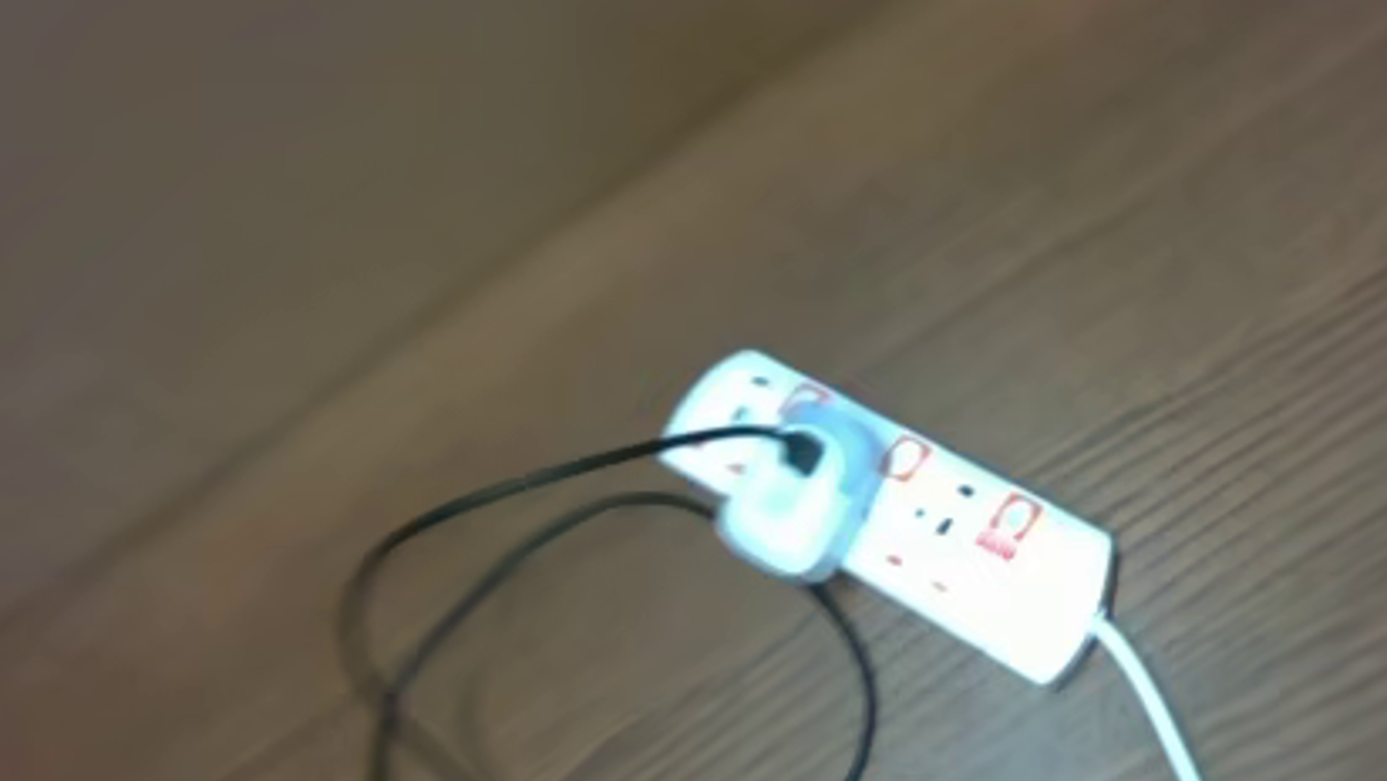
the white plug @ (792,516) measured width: 5.2 centimeters
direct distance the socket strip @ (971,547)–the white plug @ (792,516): 7.4 centimeters
